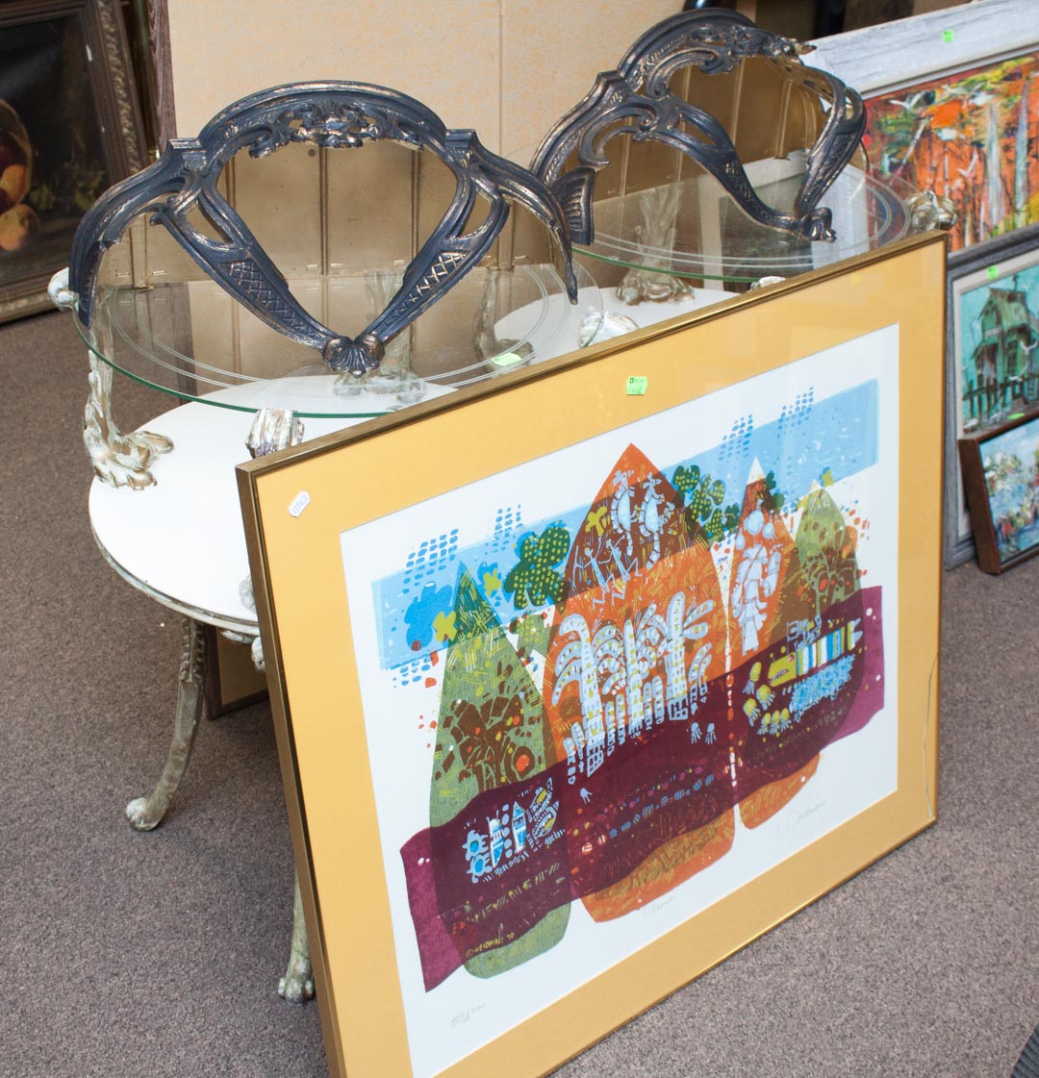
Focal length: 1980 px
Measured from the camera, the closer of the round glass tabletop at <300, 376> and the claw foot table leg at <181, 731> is the round glass tabletop.
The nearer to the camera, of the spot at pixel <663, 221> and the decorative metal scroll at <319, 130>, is the decorative metal scroll at <319, 130>.
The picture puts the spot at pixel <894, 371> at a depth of two hundred forty centimetres.
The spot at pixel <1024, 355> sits three hundred thirty-one centimetres from the camera.
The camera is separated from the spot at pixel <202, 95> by two hundred seventy-seven centimetres.
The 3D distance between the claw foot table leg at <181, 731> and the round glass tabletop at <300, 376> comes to sixty-five centimetres.
